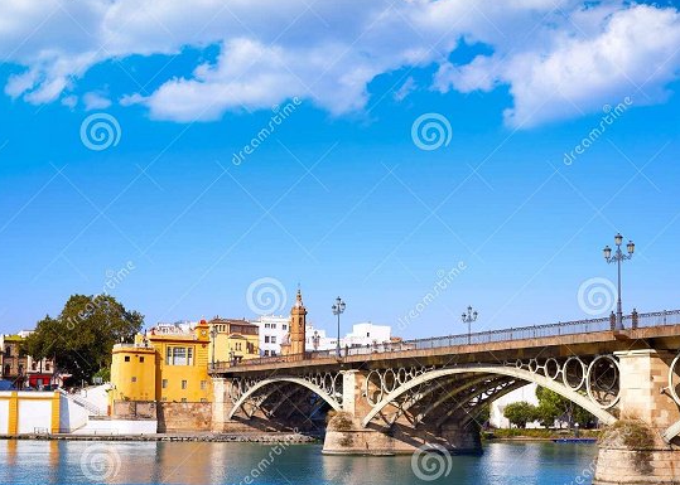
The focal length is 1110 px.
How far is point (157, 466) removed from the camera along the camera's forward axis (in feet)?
184

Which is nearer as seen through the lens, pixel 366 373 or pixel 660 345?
pixel 660 345

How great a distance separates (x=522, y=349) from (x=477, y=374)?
24.0 ft

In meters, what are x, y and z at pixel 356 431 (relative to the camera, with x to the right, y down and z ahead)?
(0.99, 11.42, 66.98)

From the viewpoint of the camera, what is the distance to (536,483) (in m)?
49.8

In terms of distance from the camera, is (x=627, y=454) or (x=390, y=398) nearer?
(x=627, y=454)

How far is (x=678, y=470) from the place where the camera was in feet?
133

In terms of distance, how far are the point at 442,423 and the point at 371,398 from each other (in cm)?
463

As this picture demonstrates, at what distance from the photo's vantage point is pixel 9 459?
5942cm

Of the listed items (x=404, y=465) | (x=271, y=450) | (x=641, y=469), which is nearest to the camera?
(x=641, y=469)

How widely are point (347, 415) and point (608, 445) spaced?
28262 millimetres

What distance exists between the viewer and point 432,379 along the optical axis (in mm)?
60071

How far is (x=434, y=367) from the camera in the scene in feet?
195

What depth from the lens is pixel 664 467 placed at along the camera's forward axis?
40.5 metres

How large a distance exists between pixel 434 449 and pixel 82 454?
21.2 metres

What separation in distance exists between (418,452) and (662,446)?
1080 inches

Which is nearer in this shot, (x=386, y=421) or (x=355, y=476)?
(x=355, y=476)

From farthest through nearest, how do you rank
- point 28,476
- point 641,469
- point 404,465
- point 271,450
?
point 271,450 > point 404,465 > point 28,476 > point 641,469

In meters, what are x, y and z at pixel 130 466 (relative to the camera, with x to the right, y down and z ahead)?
(-10.47, 11.23, 55.63)

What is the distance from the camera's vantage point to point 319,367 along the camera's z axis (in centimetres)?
7345

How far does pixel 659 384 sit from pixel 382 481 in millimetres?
13663

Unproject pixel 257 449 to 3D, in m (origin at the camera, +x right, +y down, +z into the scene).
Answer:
(-5.75, 14.52, 77.95)

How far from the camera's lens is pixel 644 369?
1638 inches
